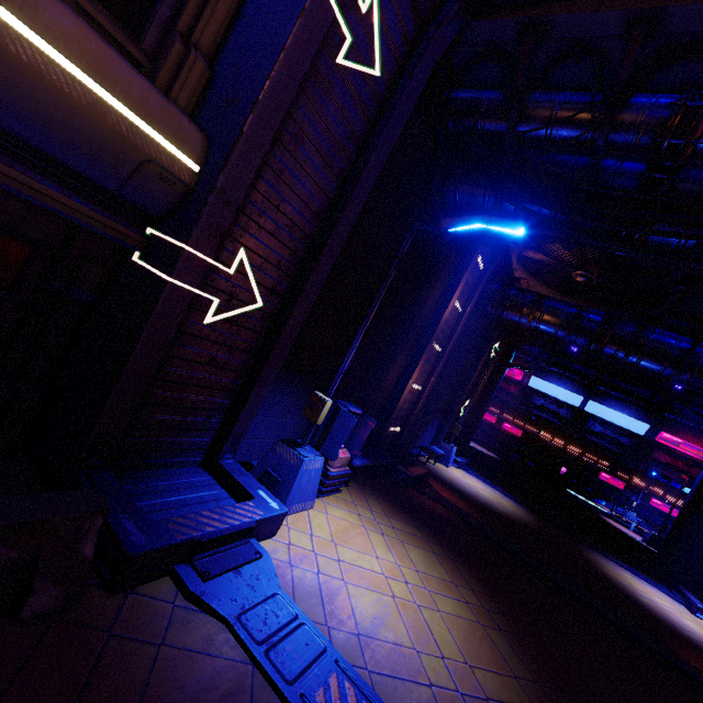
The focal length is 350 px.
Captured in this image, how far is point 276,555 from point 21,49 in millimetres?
5997

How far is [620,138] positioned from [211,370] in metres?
7.58

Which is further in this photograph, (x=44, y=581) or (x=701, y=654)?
(x=701, y=654)

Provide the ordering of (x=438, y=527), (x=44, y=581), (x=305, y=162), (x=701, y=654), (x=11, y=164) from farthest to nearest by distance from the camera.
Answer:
(x=701, y=654) → (x=438, y=527) → (x=305, y=162) → (x=11, y=164) → (x=44, y=581)

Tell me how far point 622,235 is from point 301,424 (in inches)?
297

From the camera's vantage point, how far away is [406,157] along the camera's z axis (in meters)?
7.27

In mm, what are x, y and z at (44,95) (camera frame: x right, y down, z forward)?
(-2622, -2190, 3002)

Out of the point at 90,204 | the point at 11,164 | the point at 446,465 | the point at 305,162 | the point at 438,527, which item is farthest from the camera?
the point at 446,465

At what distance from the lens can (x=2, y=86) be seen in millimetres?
2848

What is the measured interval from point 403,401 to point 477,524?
432cm

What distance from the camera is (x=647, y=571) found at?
17.0 metres

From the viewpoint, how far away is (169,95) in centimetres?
423

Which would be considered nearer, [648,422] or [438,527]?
[438,527]

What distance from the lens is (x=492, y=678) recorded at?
483 cm

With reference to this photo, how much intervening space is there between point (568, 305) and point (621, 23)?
34.7 ft

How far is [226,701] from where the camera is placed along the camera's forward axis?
9.82ft

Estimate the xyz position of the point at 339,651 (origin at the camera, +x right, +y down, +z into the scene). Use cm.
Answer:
(-13, 344, 402)

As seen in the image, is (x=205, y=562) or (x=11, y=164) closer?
(x=11, y=164)

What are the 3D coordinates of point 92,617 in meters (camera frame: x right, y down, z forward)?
(-2.28, 2.35, 3.10)

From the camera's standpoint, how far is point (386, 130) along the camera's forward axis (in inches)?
230

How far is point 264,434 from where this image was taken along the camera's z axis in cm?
732

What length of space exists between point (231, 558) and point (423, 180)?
320 inches

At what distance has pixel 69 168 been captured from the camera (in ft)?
11.8
